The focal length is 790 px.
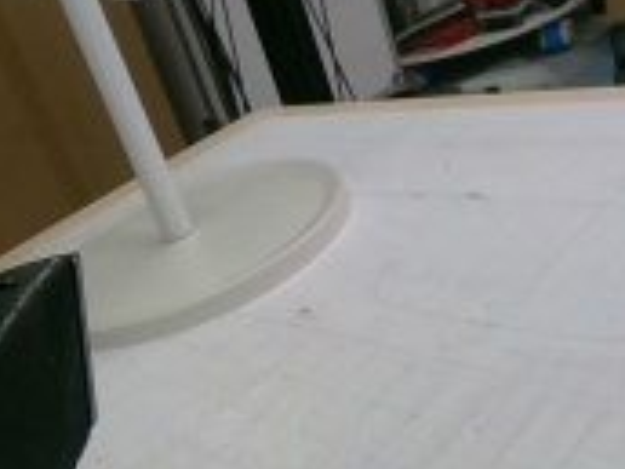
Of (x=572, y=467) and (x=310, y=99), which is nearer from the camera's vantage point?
(x=572, y=467)

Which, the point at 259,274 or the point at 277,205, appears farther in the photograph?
the point at 277,205

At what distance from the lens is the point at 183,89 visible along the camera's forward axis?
94.83 inches

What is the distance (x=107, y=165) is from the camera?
2156mm

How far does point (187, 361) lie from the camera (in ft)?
1.181

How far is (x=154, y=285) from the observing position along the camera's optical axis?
0.424 meters

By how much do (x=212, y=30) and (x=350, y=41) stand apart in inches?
41.83

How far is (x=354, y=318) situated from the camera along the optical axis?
347mm

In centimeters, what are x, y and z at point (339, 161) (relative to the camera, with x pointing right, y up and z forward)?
(1.8, 4.9, 54.7)

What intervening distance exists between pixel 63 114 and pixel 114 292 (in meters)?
1.752

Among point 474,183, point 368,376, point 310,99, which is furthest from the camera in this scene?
point 310,99

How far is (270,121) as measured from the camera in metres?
0.706

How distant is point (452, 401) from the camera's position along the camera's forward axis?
0.896 ft

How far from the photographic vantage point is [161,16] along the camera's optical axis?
2343 millimetres

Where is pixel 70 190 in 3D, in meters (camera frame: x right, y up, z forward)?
(-0.644, 0.115, 2.102)

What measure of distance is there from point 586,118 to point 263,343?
247 millimetres

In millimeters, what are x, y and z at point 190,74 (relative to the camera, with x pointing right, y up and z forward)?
(-363, 472, 2363)

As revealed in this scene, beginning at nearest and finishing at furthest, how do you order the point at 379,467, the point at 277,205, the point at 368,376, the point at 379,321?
the point at 379,467
the point at 368,376
the point at 379,321
the point at 277,205

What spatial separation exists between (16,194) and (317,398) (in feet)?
6.163

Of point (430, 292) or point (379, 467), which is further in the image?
point (430, 292)

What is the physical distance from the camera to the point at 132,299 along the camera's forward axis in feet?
1.365

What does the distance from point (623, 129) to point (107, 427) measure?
31.1 cm
